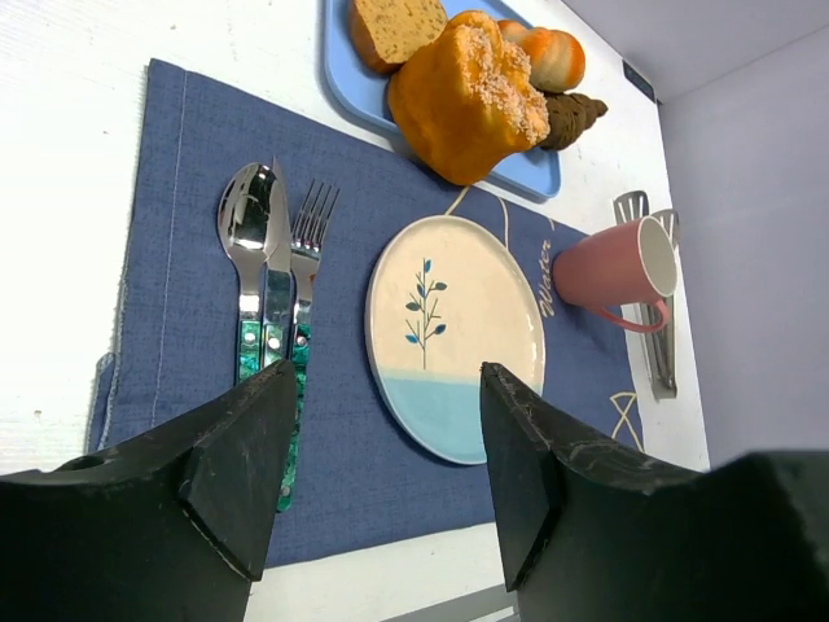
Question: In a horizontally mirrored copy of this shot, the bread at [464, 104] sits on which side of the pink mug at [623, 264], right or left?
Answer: right

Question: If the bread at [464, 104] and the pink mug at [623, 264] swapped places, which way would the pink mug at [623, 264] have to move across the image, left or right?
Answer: left

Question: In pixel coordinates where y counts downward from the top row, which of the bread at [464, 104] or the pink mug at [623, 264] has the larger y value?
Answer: the pink mug

